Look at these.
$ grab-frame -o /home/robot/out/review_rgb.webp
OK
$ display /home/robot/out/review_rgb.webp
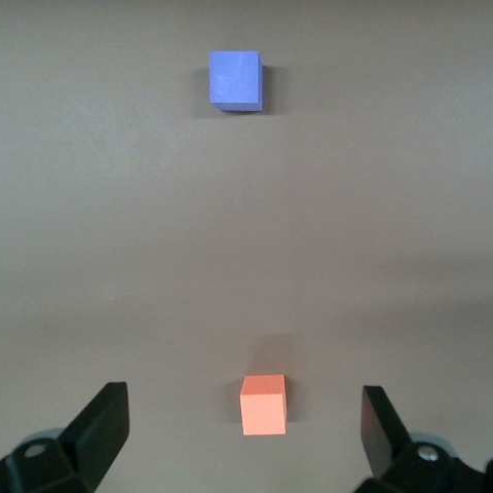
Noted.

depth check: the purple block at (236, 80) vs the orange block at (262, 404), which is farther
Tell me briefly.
The orange block, I'd say.
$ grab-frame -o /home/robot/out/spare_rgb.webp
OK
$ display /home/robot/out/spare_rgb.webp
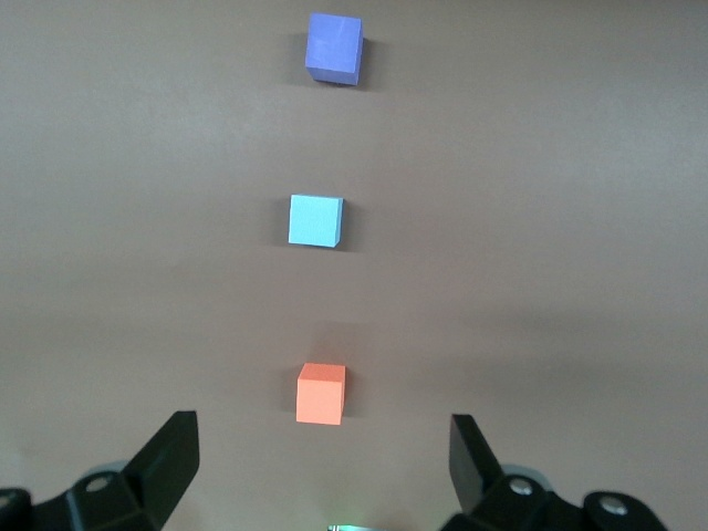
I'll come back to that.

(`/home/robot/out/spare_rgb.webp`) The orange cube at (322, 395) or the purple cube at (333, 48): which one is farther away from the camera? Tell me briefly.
It would be the orange cube.
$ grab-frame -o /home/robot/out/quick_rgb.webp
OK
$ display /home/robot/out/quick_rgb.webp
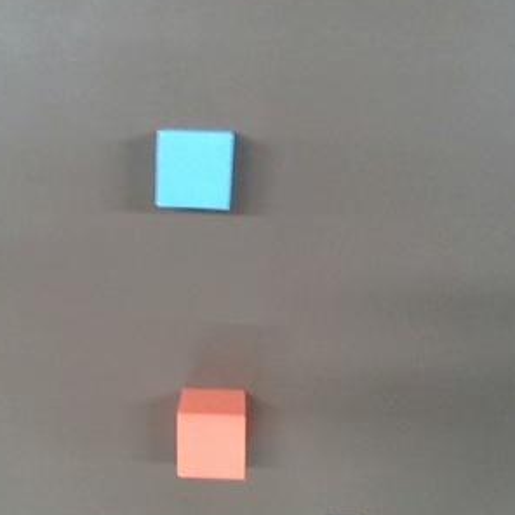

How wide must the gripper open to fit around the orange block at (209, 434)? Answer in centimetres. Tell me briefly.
Around 6.5 cm across.
